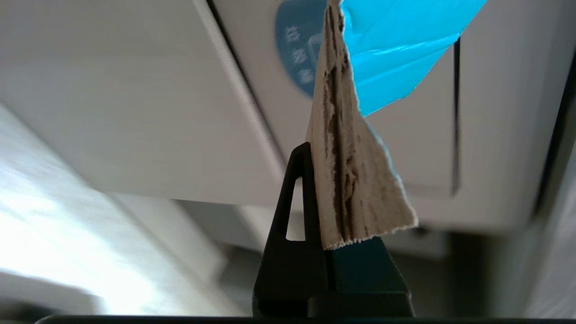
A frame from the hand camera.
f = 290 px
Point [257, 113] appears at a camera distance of 34 cm.
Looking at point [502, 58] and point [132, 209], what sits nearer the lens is point [502, 58].
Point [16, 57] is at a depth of 41 cm.
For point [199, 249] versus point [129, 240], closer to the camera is point [129, 240].
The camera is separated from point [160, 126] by 41 cm.
